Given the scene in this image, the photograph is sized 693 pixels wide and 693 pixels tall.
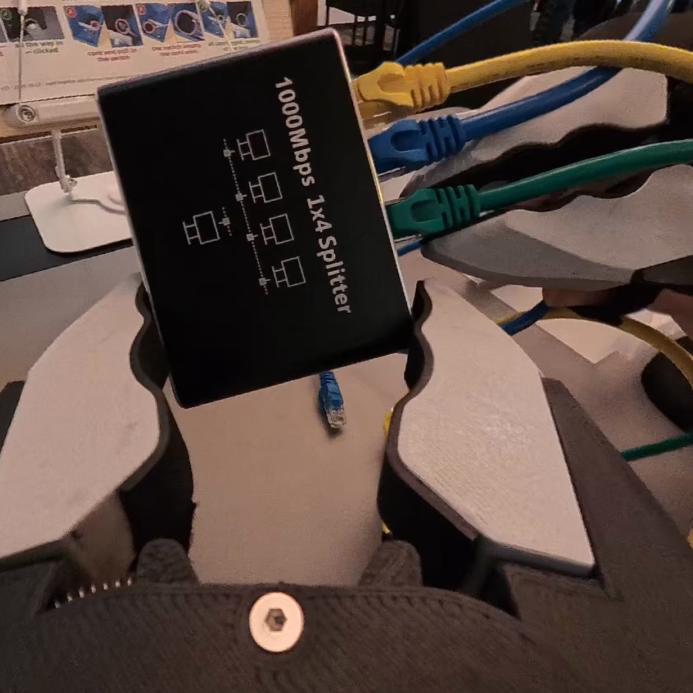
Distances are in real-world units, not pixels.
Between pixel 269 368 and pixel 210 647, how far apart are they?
0.066 m

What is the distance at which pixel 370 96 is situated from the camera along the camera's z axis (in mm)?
115

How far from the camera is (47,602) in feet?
0.179

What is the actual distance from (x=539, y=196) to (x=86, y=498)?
12.7 cm

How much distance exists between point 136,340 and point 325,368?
4.5 cm

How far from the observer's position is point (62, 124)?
335 mm

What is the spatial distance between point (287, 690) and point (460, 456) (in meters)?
0.042

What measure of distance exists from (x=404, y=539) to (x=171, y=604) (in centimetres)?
3.9

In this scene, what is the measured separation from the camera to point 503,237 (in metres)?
0.125

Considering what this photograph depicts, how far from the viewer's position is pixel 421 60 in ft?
3.073

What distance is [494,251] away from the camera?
127 mm

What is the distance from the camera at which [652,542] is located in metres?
0.069

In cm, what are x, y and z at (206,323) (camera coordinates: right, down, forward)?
(-3.5, -0.6, 10.7)

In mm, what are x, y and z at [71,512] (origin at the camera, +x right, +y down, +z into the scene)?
(-40, 24, 63)

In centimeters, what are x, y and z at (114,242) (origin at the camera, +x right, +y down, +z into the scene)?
(-24.0, -10.7, 43.1)

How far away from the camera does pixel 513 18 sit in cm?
108.1

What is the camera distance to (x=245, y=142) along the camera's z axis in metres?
0.103
